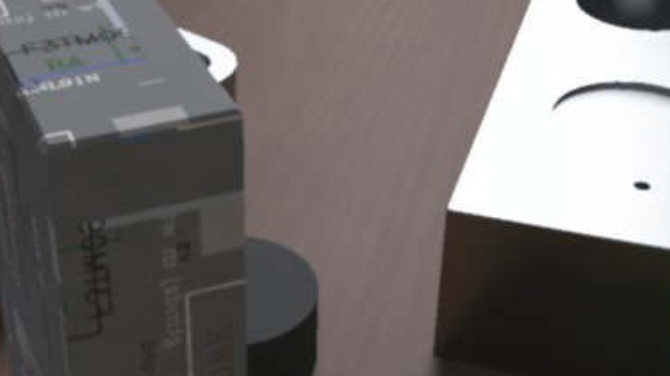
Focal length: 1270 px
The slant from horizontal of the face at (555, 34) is 0 deg.
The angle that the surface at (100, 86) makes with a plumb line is 90 deg.
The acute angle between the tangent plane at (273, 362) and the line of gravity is 0 deg.
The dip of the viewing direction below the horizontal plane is 33 deg.
